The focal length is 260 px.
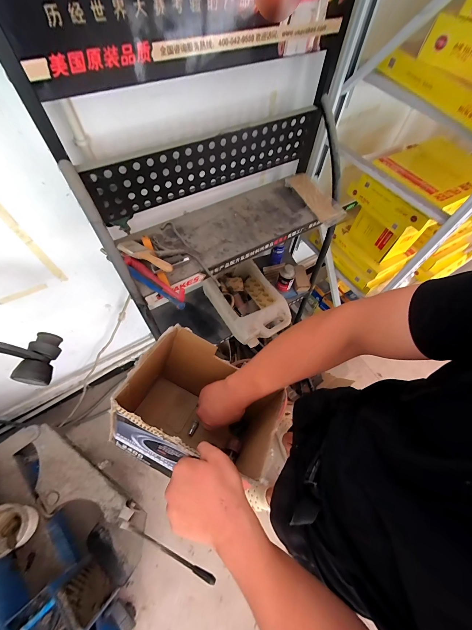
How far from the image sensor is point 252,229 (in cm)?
76.6

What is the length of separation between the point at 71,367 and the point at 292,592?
116.9 cm

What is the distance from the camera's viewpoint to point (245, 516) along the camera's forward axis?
292 millimetres

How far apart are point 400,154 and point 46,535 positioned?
5.594 ft

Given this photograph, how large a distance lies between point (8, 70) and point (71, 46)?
9.6cm

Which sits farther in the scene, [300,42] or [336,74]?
[336,74]

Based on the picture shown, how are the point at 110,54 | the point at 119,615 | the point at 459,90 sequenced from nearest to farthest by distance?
1. the point at 110,54
2. the point at 459,90
3. the point at 119,615

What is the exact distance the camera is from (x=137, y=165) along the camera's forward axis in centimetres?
57.3

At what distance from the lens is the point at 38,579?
2.449ft

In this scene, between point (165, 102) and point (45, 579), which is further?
point (45, 579)

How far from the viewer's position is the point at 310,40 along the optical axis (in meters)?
0.559

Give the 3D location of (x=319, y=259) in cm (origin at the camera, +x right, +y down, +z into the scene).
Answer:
(53.2, -35.0, 161.4)

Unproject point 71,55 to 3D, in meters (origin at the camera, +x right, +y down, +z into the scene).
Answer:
(-0.250, -0.394, 0.402)

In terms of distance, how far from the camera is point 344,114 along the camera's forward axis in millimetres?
869

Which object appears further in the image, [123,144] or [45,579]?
[45,579]

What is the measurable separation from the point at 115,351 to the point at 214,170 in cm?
91.7

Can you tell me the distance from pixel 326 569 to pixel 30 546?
88.5cm

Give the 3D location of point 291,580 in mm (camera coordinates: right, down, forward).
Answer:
(59, 284, 265)

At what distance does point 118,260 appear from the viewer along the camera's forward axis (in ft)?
1.875

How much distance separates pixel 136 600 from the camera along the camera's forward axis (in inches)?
37.42

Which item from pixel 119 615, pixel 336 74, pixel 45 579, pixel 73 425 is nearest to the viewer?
pixel 336 74

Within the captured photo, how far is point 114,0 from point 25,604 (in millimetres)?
1310

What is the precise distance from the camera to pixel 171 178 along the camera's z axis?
0.640 m
